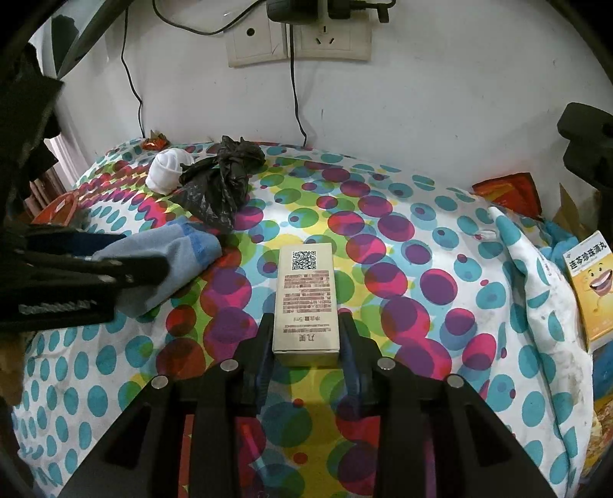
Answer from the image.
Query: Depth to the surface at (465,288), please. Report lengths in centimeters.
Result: 13.3 centimeters from the camera.
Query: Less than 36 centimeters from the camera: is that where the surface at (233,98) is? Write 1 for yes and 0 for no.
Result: 1
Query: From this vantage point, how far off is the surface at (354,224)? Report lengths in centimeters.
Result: Looks like 17.7 centimeters.
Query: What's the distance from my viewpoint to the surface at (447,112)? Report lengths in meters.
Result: Around 0.161 meters.
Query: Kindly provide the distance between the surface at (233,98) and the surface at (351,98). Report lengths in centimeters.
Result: Around 15.7 centimeters.
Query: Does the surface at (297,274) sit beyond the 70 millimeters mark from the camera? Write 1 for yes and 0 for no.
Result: 1
